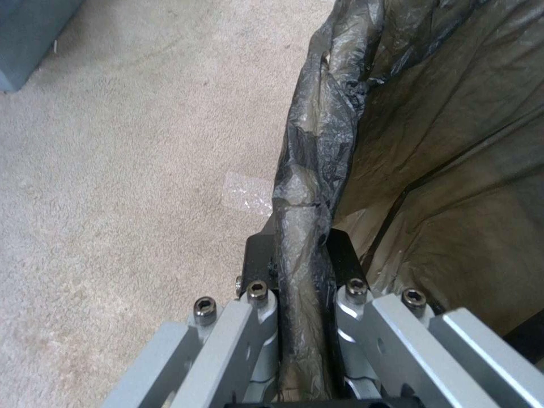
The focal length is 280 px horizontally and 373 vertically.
Q: Does pixel (159, 141) or pixel (128, 243) sit farther from the camera?
A: pixel (159, 141)
Q: Is the camera more than 29cm away from pixel (77, 282)? (Y/N)
A: Y
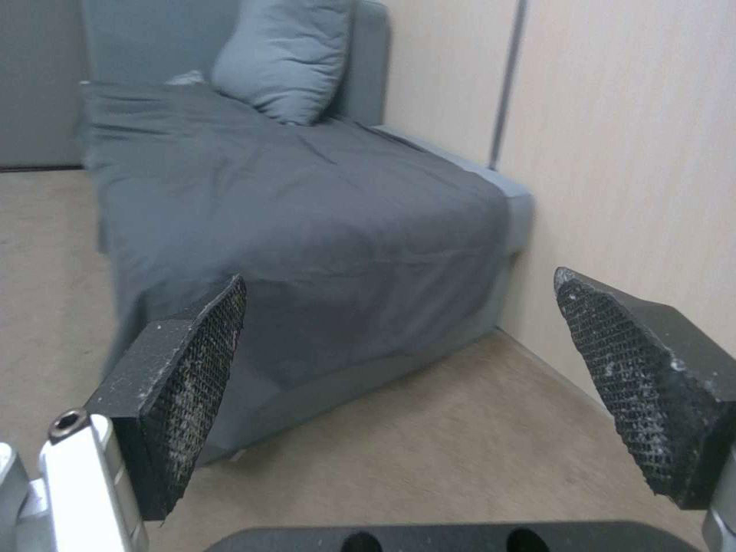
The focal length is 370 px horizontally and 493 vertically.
Q: Does pixel (333, 41) or pixel (202, 41) sit farther from the camera?
A: pixel (202, 41)
Q: Is the camera more than 140cm away from pixel (111, 132)? (Y/N)
A: N
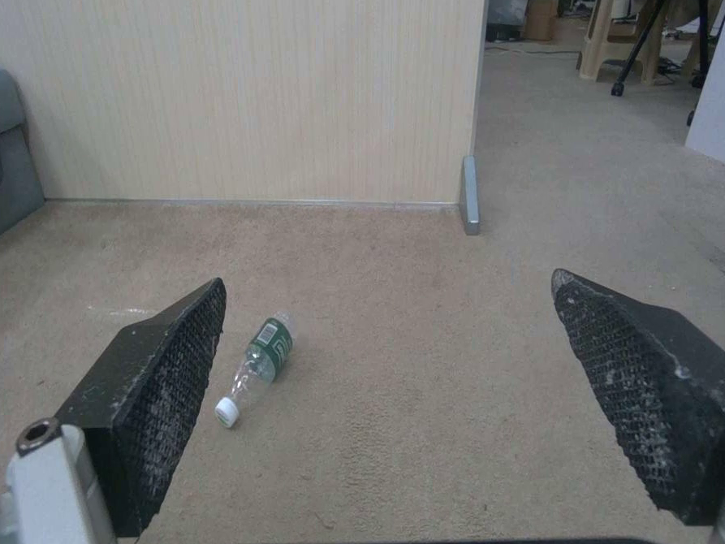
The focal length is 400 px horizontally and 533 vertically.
Q: Does pixel (381, 395) or pixel (243, 277) sit farther from the camera?
A: pixel (243, 277)
Q: Is the camera more than 100cm away from pixel (485, 356)? (Y/N)
A: N
